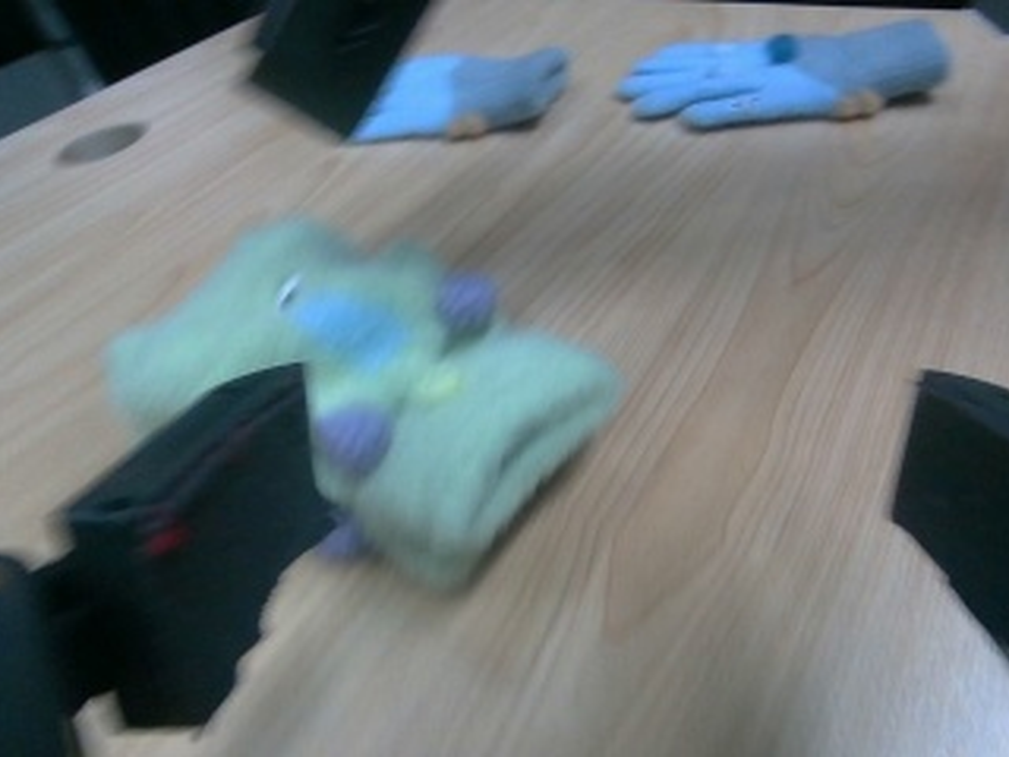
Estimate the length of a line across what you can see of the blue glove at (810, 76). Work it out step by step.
True size ≈ 13.7 cm
Endpoints: (619, 96), (948, 62)
Apparent size = √((948 - 619)² + (96 - 62)²) = 331 px
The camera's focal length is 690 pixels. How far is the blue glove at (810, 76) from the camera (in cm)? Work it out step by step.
Depth = focal length × true size / apparent size = 690 × 13.7 / 331 = 28.6 cm
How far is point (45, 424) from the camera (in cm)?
21.9
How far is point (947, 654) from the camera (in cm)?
13.1
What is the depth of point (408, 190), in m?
0.293
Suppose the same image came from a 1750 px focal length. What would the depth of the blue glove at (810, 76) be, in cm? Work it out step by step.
Depth = focal length × true size / apparent size = 1750 × 13.7 / 331 = 72.4 cm
